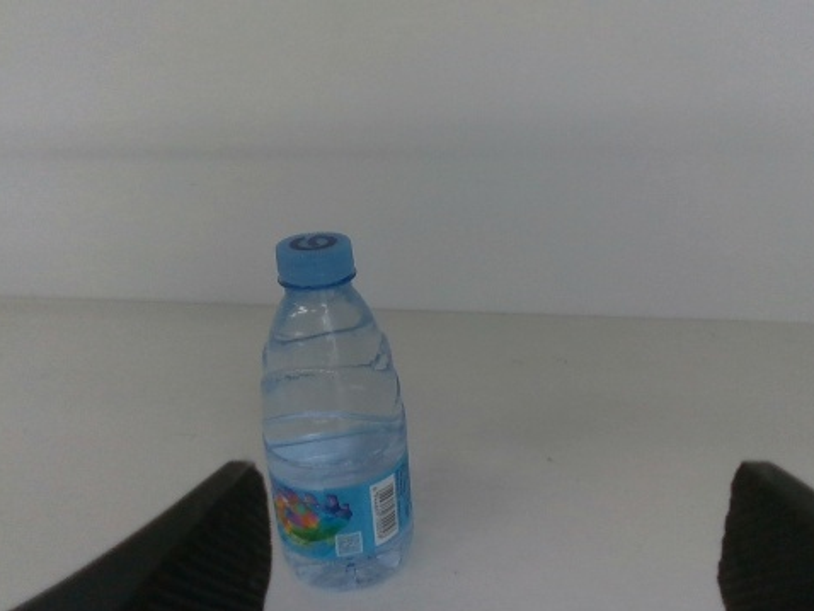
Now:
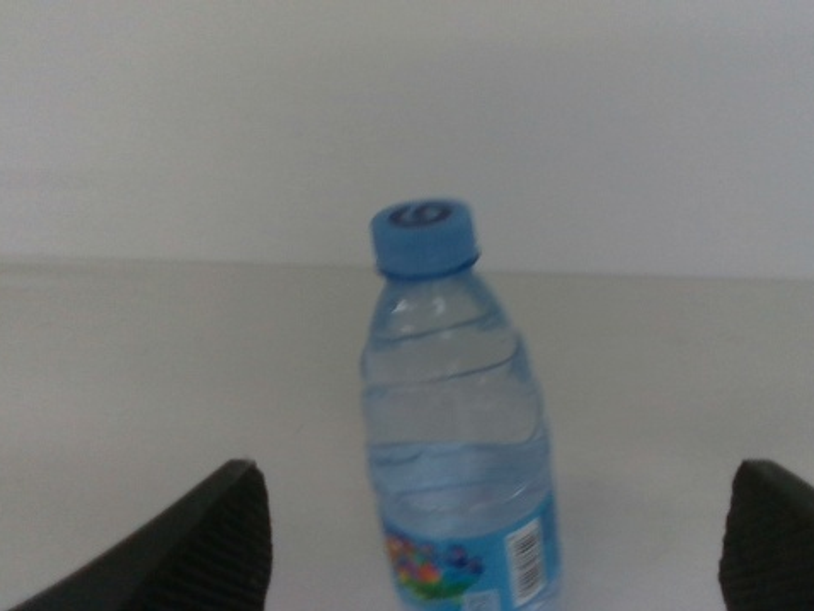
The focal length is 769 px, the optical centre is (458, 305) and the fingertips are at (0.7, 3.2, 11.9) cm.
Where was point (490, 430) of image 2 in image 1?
[361, 405]
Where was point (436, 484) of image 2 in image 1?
[318, 447]
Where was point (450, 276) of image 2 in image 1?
[334, 288]
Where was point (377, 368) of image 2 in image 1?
[275, 360]
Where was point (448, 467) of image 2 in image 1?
[327, 434]
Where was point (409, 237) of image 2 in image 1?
[305, 257]
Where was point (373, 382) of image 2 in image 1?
[272, 369]
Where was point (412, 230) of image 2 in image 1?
[307, 252]
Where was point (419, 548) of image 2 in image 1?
[302, 499]
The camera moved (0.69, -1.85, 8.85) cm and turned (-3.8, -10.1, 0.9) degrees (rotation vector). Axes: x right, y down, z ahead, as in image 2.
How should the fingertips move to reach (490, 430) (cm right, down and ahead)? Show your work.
Same point in image 1: (361, 405)
Lens distortion: small
Without the rotation = (361, 405) rotated by (3.8, 10.1, -0.9) degrees = (498, 353)
Parallax in y = 353 - 430 = -77 px
Pixels from centre = 353 - 305 = 48 px
Depth = (focal length × move down - pixels from centre × move ahead) / parallax = (769 × (-1.85) - 48 × 8.85) / (-77) = (-1422.65 - 424.8) / (-77) = -1847.45 / (-77) = 24.0 cm
Right of the camera = (x - centre x) × depth / focal length = (490 - 458) × 24.0 / 769 = 1.0 cm
Down from the camera = (y - centre y) × depth / focal length = (430 - 305) × 24.0 / 769 = 3.9 cm
From the fingertips = (right, down, depth) - fingertips = (1.0, 3.9, 24.0) - (0.7, 3.2, 11.9) = (0.3, 0.7, 12.1) cm
Between the fingers? no
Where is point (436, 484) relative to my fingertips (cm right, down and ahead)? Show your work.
Same point in image 1: (318, 447)
Lens distortion: small
Without the rotation = (318, 447) rotated by (3.8, 10.1, -0.9) degrees = (458, 394)
Parallax in y = 394 - 484 = -90 px
Pixels from centre = 394 - 305 = 89 px
Depth = (focal length × move down - pixels from centre × move ahead) / parallax = (769 × (-1.85) - 89 × 8.85) / (-90) = (-1422.65 - 787.65) / (-90) = -2210.3 / (-90) = 24.6 cm
Right of the camera = (x - centre x) × depth / focal length = (436 - 458) × 24.6 / 769 = -0.7 cm
Down from the camera = (y - centre y) × depth / focal length = (484 - 305) × 24.6 / 769 = 5.7 cm
From the fingertips = (right, down, depth) - fingertips = (-0.7, 5.7, 24.6) - (0.7, 3.2, 11.9) = (-1.4, 2.5, 12.7) cm
Between the fingers? no
